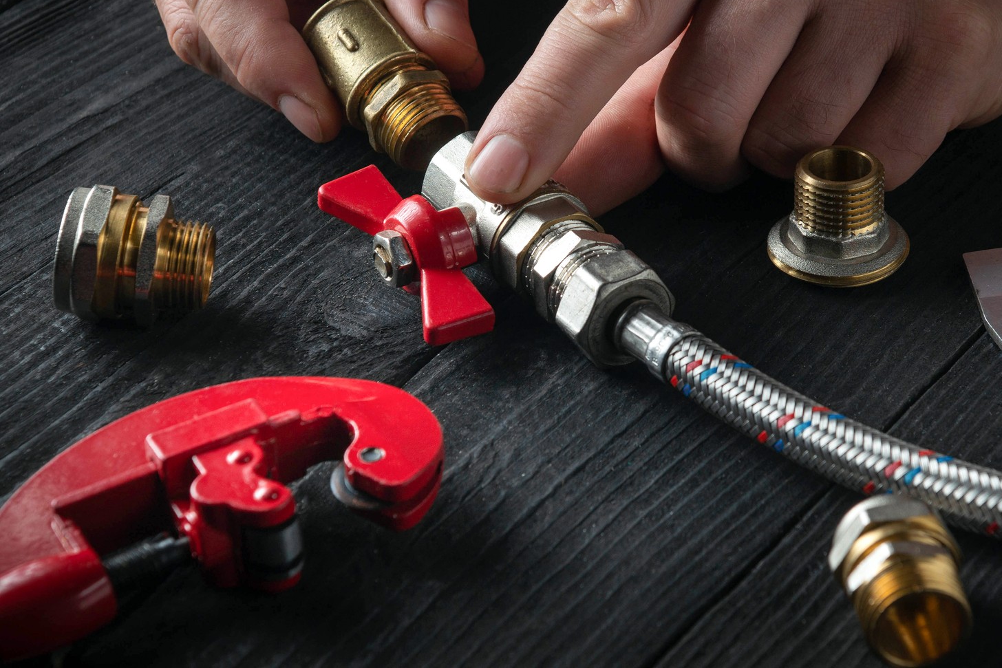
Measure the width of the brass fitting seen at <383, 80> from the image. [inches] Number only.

0.9

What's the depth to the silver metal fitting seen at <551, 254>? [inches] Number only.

14.5

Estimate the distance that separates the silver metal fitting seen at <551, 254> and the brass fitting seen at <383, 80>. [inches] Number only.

2.9

